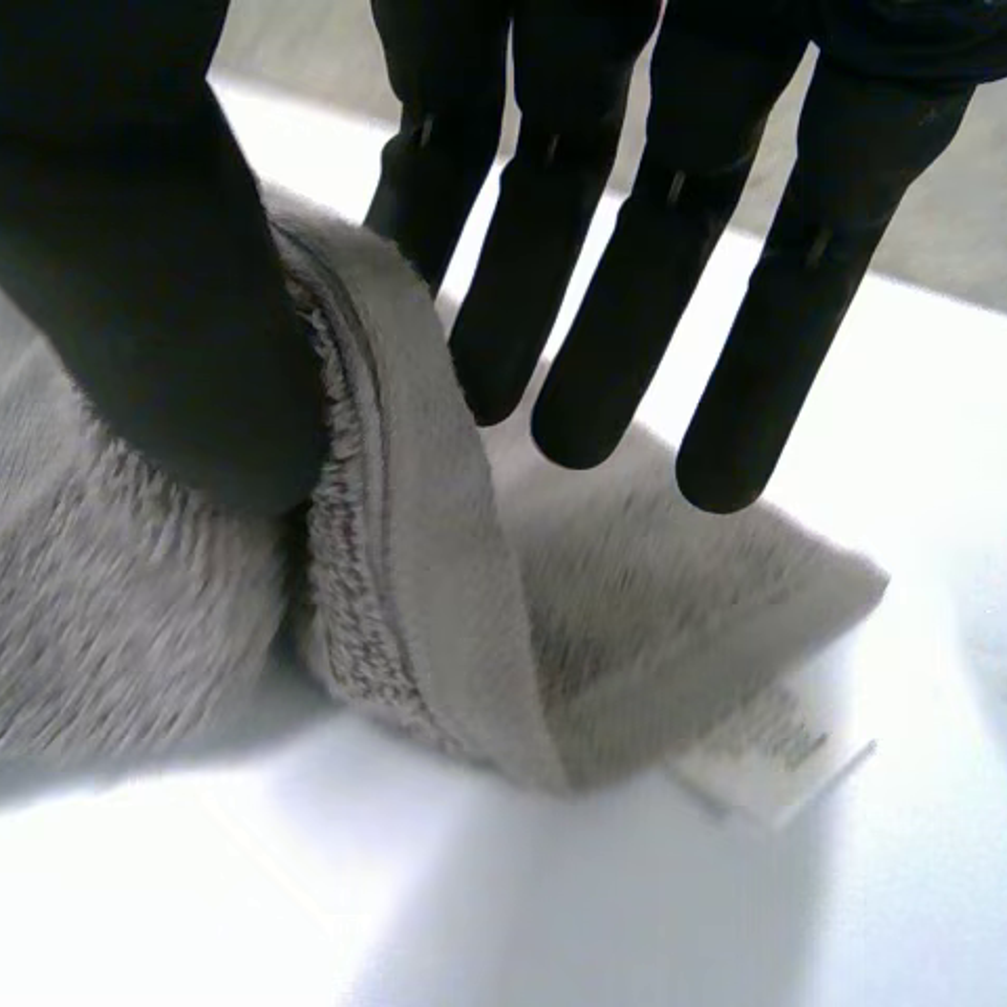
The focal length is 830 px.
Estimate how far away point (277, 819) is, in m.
0.141
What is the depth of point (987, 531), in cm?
26.2
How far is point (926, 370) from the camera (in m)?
0.383
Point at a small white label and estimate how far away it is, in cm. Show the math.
Position in the image: (779, 754)
Opposite edges: (749, 703), (819, 792)
Size in the image = √((819 − 749)² + (792 − 703)²) = 113 px
Physical size ≈ 2.2 cm
Depth = focal length × physical size / size in the image = 830 × 2.2 / 113 = 16.2 cm
